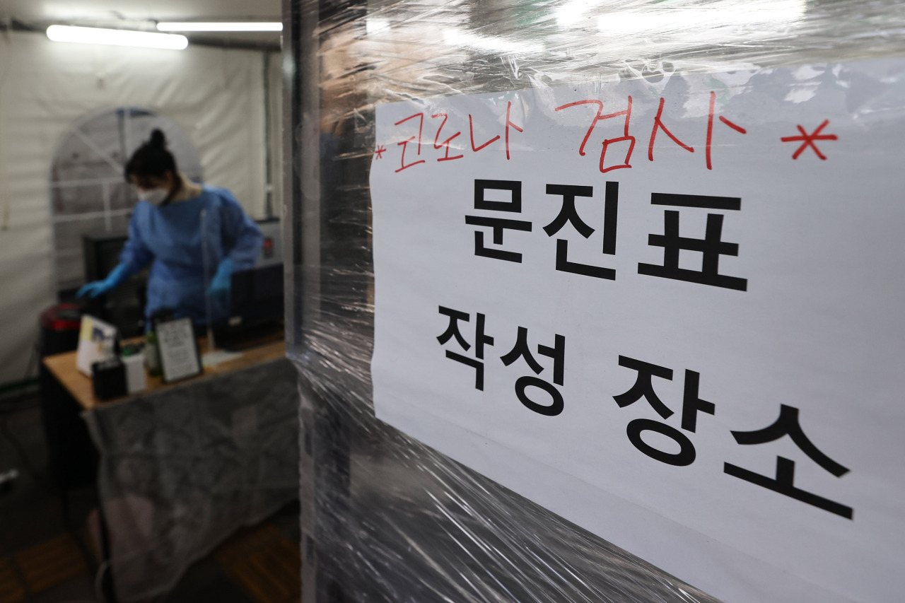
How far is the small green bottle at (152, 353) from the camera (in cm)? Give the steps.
Endpoints: (148, 331), (154, 376)
Physical size ≈ 16.4 cm
Size in pixels = √((154 - 148)² + (376 - 331)²) = 45 px
Focal length ≈ 600 px
Depth = focal length × physical size / size in pixels = 600 × 16.4 / 45 = 218.7 cm
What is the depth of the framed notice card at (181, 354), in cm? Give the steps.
Endpoints: (172, 320), (183, 378)
Physical size ≈ 21.2 cm
Size in pixels = √((183 - 172)² + (378 - 320)²) = 59 px
Depth = focal length × physical size / size in pixels = 600 × 21.2 / 59 = 215.6 cm
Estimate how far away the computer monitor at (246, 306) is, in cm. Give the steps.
Endpoints: (248, 269), (248, 347)
Physical size ≈ 31.4 cm
Size in pixels = 347 - 269 = 78 px
Depth = focal length × physical size / size in pixels = 600 × 31.4 / 78 = 241.5 cm
